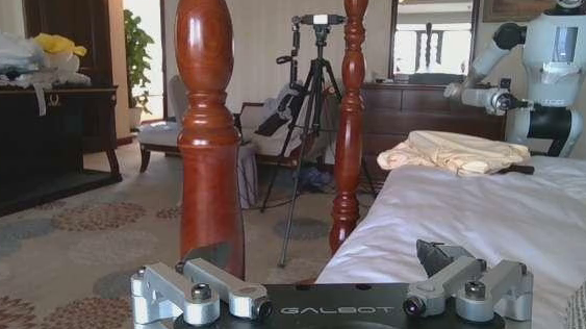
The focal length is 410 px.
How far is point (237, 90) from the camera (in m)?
4.149
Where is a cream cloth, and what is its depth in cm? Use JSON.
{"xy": [465, 154], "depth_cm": 137.2}
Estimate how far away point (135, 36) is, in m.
4.896
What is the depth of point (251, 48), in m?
4.027
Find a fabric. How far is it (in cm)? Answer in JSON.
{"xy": [561, 219], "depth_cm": 86.9}
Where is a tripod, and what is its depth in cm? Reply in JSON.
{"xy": [313, 86], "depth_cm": 226.8}
